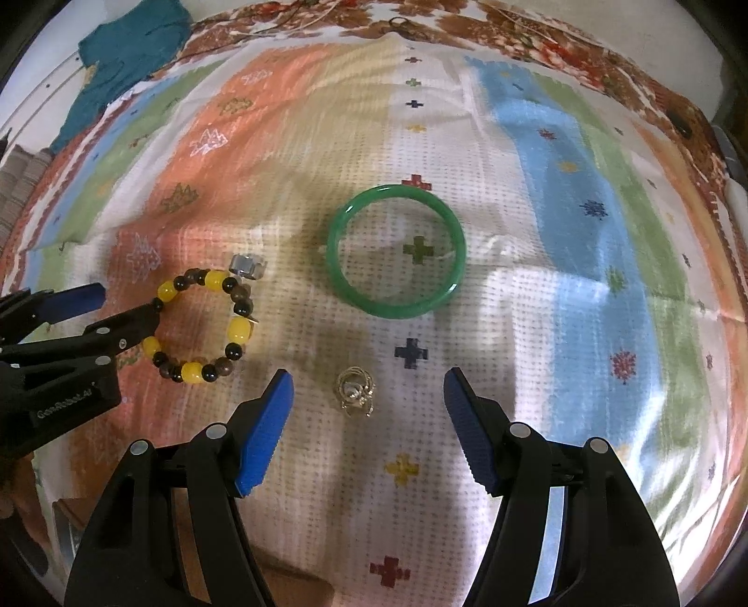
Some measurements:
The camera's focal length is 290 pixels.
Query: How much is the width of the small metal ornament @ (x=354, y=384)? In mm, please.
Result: 18
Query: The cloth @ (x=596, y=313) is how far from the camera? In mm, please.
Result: 140
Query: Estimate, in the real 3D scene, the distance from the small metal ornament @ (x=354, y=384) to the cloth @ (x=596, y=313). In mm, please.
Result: 152
